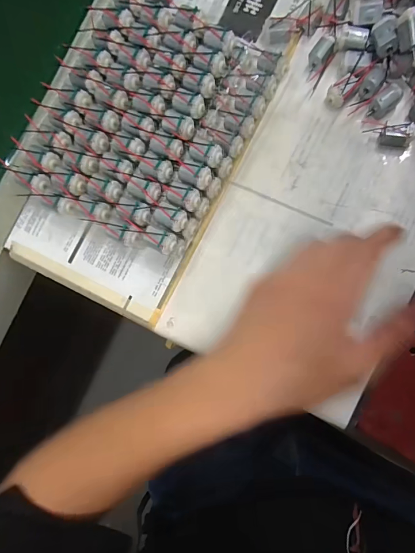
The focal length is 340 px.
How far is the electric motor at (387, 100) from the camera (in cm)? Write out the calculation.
Endpoints: (368, 116), (400, 85)
Real span ~ 4.1 cm
Span in pixels = sqrt((400 - 368)**2 + (116 - 85)**2) = 45 px
Depth = focal length * real span / span in pixels = 340 * 4.1 / 45 = 31.0 cm
